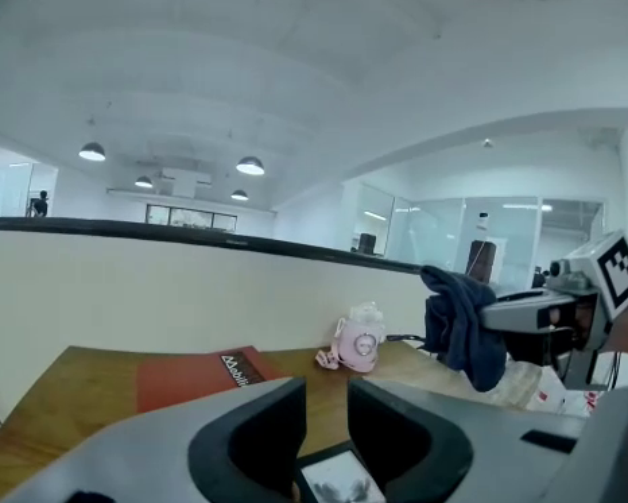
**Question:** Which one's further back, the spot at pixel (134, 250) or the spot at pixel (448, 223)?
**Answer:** spot at pixel (448, 223)

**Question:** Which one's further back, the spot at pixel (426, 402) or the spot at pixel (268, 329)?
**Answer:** spot at pixel (268, 329)

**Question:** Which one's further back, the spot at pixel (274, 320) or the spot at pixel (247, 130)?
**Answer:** spot at pixel (247, 130)

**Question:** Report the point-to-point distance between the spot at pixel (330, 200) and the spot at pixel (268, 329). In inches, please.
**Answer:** 136.5

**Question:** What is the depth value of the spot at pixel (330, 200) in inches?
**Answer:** 146.8

